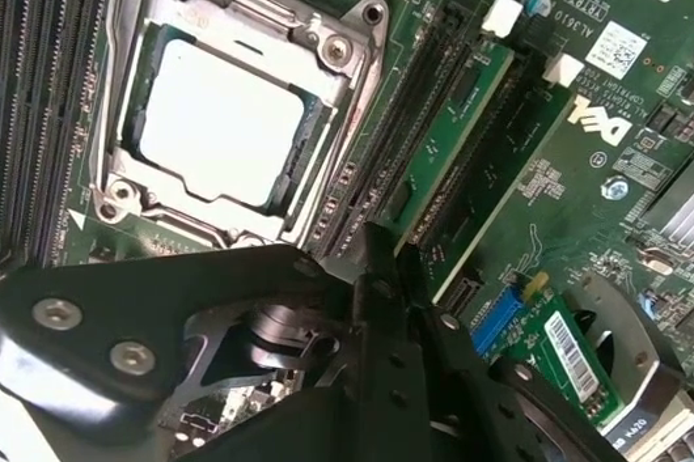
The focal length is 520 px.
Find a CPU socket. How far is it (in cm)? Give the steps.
Pixel: (238, 89)
Edge pixels: (105, 91), (357, 129)
Apparent size = sqrt((357 - 105)**2 + (129 - 91)**2) = 255 px
True size ~ 7.8 cm
Depth = focal length * true size / apparent size = 520 * 7.8 / 255 = 15.9 cm
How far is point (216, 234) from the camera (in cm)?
17.9
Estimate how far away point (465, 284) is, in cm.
17.8
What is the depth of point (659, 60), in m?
0.147
